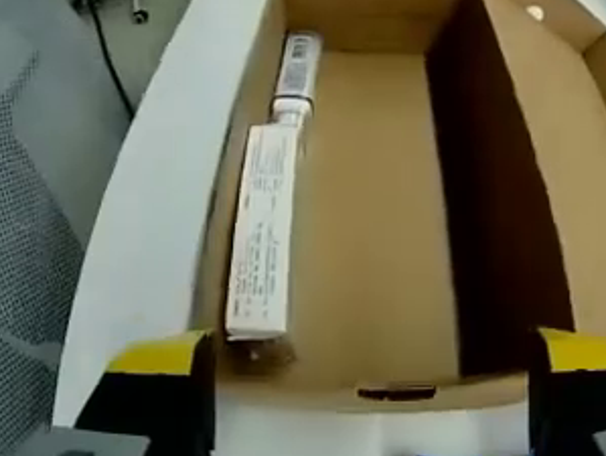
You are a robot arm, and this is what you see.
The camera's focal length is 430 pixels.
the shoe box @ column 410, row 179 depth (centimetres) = 29
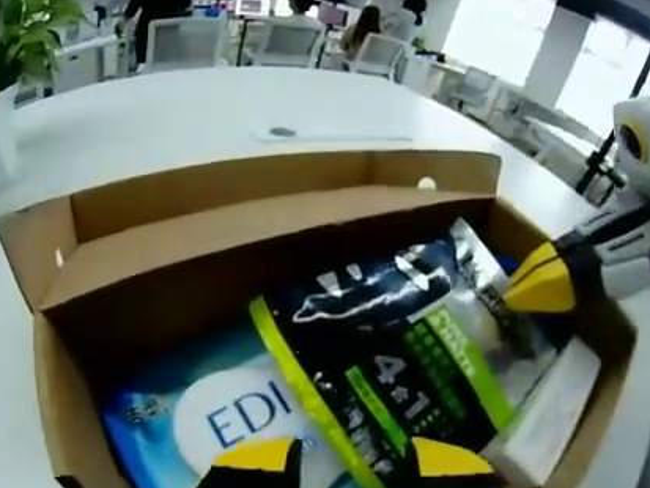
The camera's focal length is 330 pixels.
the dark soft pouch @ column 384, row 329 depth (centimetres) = 15
